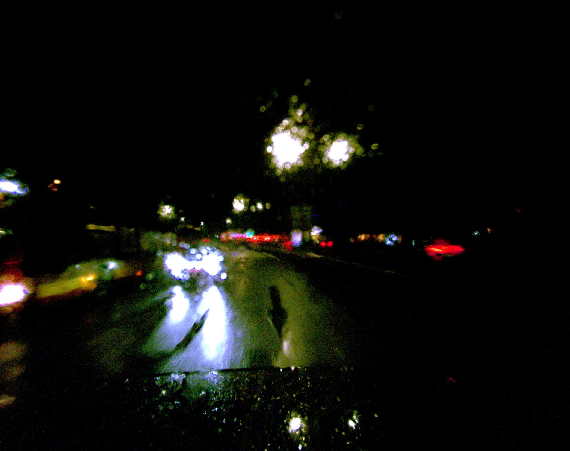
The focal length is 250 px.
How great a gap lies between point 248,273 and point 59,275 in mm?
8255

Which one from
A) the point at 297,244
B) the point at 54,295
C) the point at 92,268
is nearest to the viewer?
the point at 54,295

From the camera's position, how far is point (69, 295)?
566 cm

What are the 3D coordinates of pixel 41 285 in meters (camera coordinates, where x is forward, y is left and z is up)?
(4.88, 5.33, -1.28)

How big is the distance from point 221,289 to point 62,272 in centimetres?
458

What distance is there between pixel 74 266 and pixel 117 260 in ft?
5.95

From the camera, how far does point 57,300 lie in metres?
5.29

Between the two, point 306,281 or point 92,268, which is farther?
point 306,281

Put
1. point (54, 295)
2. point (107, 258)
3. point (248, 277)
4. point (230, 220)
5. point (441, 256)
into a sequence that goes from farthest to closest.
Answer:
1. point (230, 220)
2. point (441, 256)
3. point (248, 277)
4. point (107, 258)
5. point (54, 295)

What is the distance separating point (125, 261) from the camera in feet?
27.1

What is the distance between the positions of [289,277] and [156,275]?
618 centimetres

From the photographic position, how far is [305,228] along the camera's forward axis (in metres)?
27.4

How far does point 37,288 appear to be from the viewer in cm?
478

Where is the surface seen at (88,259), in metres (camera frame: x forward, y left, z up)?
(6.88, 5.90, -1.01)

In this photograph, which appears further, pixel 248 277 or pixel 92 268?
pixel 248 277

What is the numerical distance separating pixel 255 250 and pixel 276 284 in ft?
108

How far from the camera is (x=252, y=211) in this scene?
2581 inches

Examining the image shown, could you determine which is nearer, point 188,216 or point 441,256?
point 441,256

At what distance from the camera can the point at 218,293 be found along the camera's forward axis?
26.4 feet

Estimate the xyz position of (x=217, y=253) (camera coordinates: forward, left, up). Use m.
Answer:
(10.00, 2.85, -1.15)

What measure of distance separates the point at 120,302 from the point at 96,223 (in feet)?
8.18

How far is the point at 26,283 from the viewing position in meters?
4.58

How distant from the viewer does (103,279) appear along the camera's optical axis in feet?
23.6
